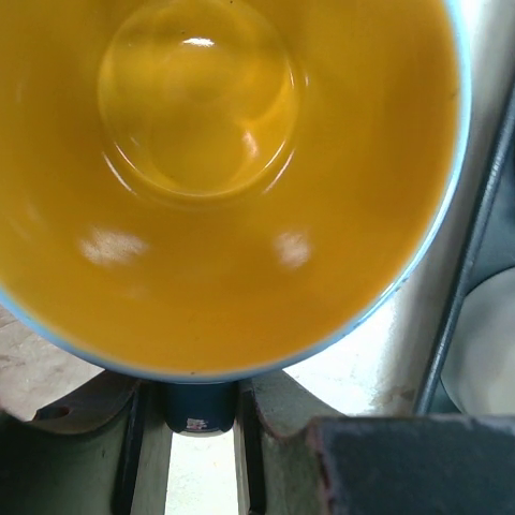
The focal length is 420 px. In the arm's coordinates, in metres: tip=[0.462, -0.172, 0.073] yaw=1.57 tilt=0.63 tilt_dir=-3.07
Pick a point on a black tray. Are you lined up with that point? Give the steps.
Black tray: at (491, 252)
Spot straight below the gripper: (204, 330)
Offset right in the image ≈ 0.128 m
Offset up in the image ≈ 0.020 m
Image right, in the arm's axes = (cos(yaw), sin(yaw)) = (cos(1.57), sin(1.57)) = (0.001, 1.000)
Image up, in the arm's axes = (-sin(yaw), cos(yaw)) = (-1.000, 0.001)
Move = offset right × image right + offset up × image up = 0.128 × (0.001, 1.000) + 0.020 × (-1.000, 0.001) = (-0.020, 0.128) m
Target = tip + move = (0.462, -0.172) + (-0.020, 0.128) = (0.442, -0.044) m
Distance to move = √((-0.020)² + 0.128²) = 0.130 m
Lined up (within 0.02 m)? 0.130 ≥ 0.02, so no
